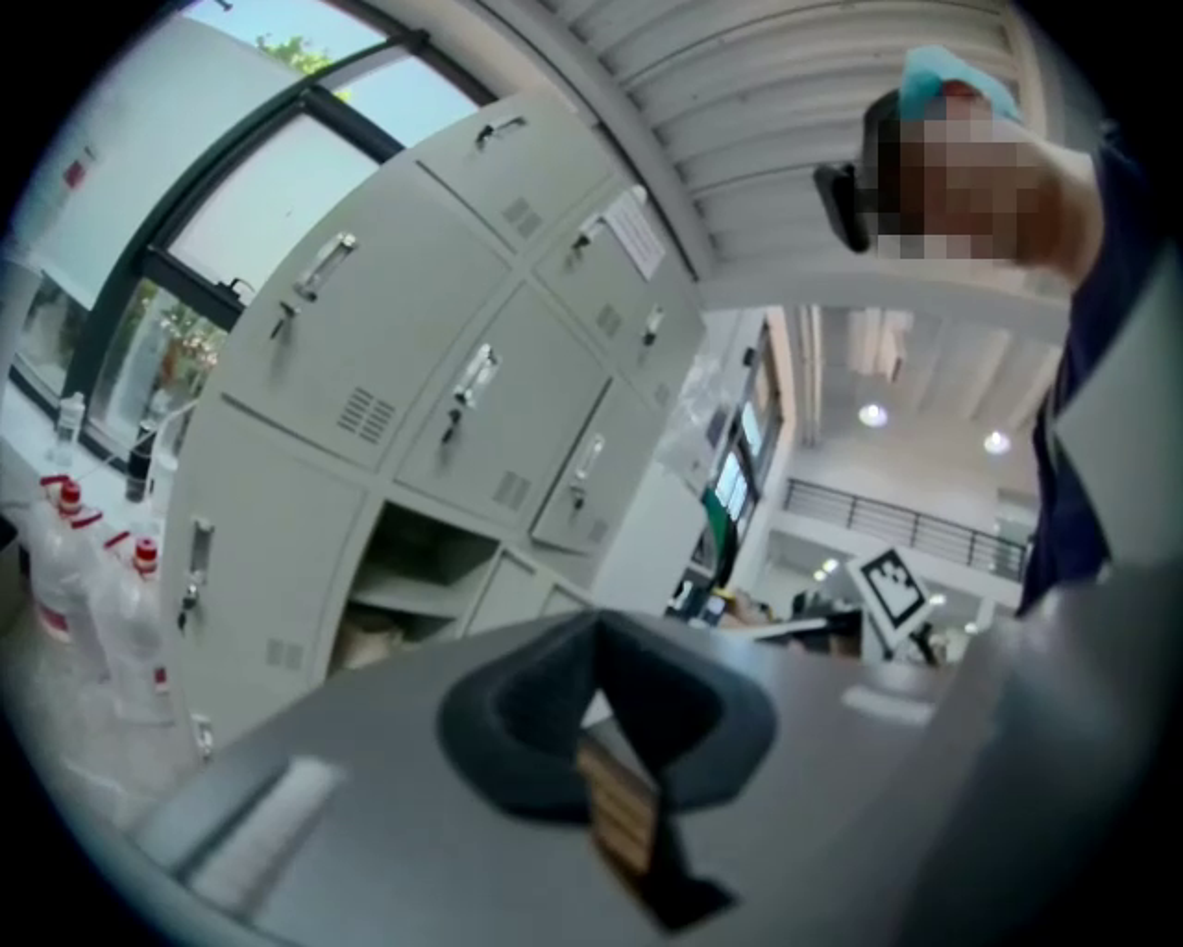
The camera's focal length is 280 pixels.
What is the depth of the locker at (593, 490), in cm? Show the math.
Actual size ≈ 42.5 cm
Edge pixels: (564, 548), (639, 399)
Size in the image = sqrt((639 - 564)^2 + (548 - 399)^2) = 167 px
Distance = focal length * actual size / size in the image = 280 * 42.5 / 167 = 71.3 cm
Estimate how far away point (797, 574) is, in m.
5.151
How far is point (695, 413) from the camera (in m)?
1.163
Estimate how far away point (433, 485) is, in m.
0.418
